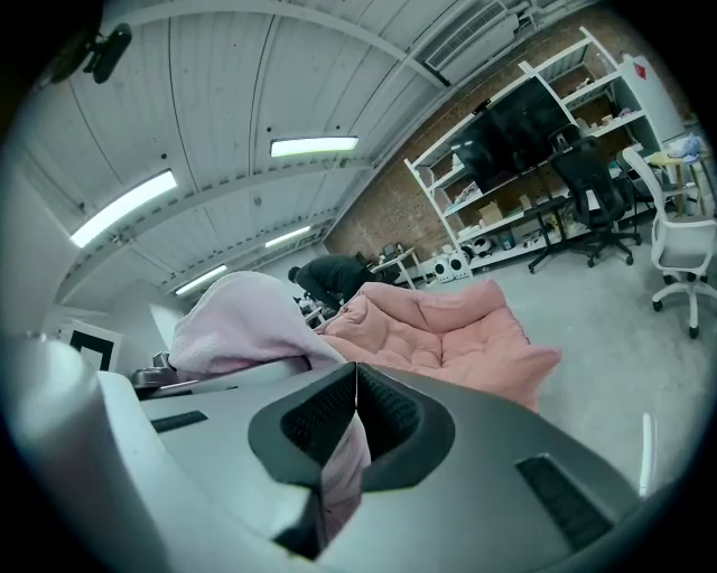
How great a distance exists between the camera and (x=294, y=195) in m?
2.977

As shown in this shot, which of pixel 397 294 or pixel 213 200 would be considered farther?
pixel 213 200

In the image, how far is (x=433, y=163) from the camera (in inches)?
90.70

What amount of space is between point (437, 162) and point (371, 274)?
2.346m

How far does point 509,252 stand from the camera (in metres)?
1.717

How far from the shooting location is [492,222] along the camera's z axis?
5.576 ft

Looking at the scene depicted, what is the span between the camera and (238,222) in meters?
2.651

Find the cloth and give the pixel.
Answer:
[342,476]

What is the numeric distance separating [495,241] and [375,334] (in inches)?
102.54

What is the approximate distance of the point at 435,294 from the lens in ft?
2.805

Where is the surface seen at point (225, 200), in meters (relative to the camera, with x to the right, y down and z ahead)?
(-1.972, -1.253, 1.987)

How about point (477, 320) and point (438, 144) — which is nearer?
point (477, 320)

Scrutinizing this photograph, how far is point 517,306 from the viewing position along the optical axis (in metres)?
1.171

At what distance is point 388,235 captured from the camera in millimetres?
3840

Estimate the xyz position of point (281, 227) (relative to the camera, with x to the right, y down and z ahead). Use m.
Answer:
(-1.916, -1.433, 3.902)

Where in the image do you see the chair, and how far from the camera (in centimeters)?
[447,336], 76.7 centimeters

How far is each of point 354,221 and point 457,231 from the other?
8.801 ft

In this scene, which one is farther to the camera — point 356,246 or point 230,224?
point 356,246

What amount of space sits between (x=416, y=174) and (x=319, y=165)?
1558mm
